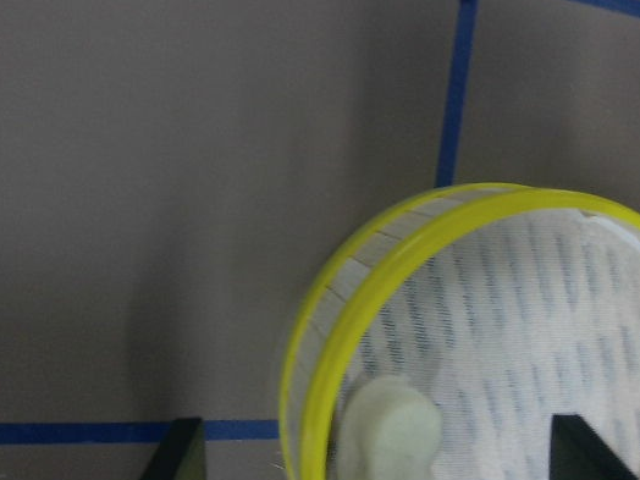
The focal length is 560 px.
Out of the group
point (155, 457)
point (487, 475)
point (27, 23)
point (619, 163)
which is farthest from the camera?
point (619, 163)

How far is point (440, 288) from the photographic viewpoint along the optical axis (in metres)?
0.272

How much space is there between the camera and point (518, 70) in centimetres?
30.3

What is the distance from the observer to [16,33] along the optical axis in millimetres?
258

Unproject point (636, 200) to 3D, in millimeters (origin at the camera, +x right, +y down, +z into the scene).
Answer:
(185, -23, 324)

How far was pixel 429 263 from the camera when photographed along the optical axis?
0.882 feet

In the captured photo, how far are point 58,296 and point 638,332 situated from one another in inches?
11.52

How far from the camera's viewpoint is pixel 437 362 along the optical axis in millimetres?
274

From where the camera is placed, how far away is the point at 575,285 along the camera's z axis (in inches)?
11.14

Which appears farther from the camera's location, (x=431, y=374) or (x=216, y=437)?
(x=216, y=437)

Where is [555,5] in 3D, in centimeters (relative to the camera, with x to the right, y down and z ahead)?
(12.9, -12.8, 30.3)

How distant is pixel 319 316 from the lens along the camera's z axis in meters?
0.262

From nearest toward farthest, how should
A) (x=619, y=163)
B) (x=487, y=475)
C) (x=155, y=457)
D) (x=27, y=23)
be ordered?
(x=155, y=457) < (x=27, y=23) < (x=487, y=475) < (x=619, y=163)

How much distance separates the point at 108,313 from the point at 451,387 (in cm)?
17.1

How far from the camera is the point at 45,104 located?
0.865ft

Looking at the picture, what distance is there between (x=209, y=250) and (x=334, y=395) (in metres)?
0.097

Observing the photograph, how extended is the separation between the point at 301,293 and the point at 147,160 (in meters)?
0.101

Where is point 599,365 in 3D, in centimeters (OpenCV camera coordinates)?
(14.4, 6.5, 29.0)

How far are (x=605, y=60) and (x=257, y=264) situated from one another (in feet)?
0.737

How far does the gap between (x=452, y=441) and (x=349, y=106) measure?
175 millimetres

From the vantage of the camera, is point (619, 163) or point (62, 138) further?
point (619, 163)

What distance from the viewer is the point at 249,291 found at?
291mm

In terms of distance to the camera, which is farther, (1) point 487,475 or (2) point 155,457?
(1) point 487,475
